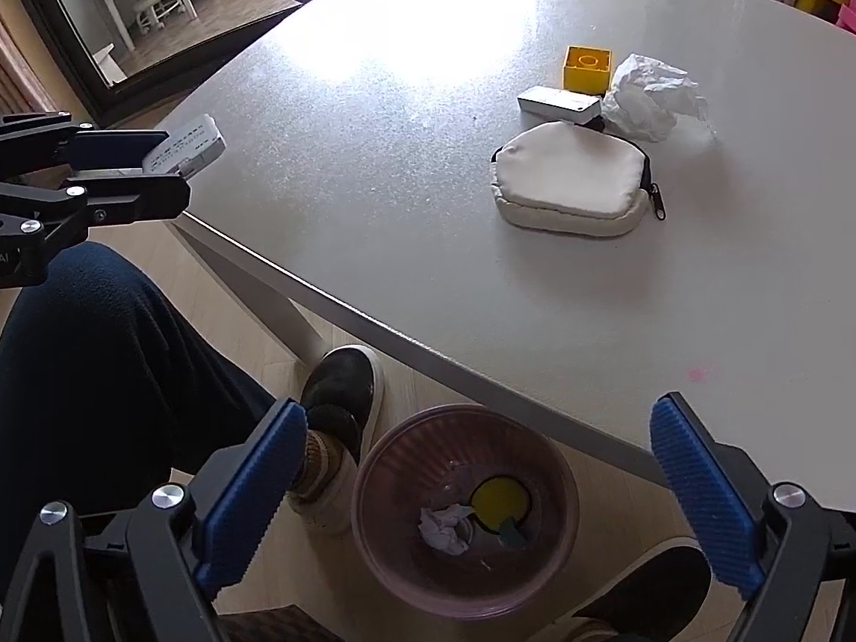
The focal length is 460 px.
Prompt: If the crumpled tissue is struck on the side facing away from the white zip pouch, which way does it get knocked from the camera's view, left or right?
Options: left | right
Response: right

Prompt: Of the two sideways gaps around the white zip pouch, is the gap to the left border the larger one?
Options: yes | no
Response: yes

Prompt: In the OpenGL convention, where the camera looks down the negative z axis, which object has a z value nearer to zero, the white zip pouch or the crumpled tissue?
Options: the crumpled tissue | the white zip pouch
Response: the white zip pouch

Prompt: If a depth map placed the white zip pouch at the distance where the yellow disc really is, would the mapped distance for the white zip pouch be too high or too low?
Options: too low | too high
Response: too high

Prompt: Should I advise someone starting from the crumpled tissue to search to the left in the image for the yellow brick at (586, 69)?
Options: yes | no
Response: no

